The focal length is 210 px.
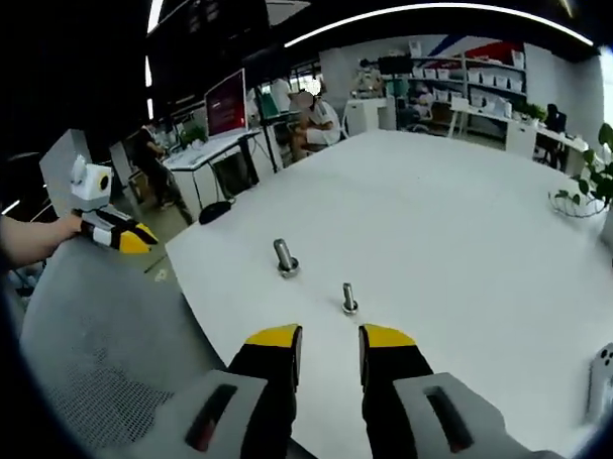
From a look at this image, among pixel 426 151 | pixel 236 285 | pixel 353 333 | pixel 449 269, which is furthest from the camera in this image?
pixel 426 151

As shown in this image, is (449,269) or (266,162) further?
(266,162)

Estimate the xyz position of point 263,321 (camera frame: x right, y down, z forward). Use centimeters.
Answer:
(-6.6, 13.6, 29.2)

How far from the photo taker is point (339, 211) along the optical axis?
0.48 meters

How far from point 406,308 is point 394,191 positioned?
0.34m

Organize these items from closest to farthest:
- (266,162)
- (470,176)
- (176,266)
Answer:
1. (176,266)
2. (470,176)
3. (266,162)

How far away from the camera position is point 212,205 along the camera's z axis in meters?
0.61

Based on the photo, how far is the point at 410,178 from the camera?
0.55 metres

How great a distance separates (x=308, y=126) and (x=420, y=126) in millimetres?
3787

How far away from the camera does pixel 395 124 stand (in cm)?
380.4

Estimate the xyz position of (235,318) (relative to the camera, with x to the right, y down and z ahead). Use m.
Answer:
(-0.113, 0.139, 0.304)

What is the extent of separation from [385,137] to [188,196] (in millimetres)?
2142

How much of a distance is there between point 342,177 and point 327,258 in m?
0.35

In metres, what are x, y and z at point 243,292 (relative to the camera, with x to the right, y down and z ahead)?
(-0.109, 0.107, 0.347)

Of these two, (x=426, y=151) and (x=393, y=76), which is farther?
(x=393, y=76)

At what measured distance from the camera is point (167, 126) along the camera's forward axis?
419.5 cm

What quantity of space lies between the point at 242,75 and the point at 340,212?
623 millimetres

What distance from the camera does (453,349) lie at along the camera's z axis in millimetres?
183

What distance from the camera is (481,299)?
8.66 inches

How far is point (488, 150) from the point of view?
650 mm

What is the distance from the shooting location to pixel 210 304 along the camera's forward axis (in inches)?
13.29

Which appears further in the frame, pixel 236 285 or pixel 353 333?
pixel 236 285

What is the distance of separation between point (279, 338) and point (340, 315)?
0.679 ft
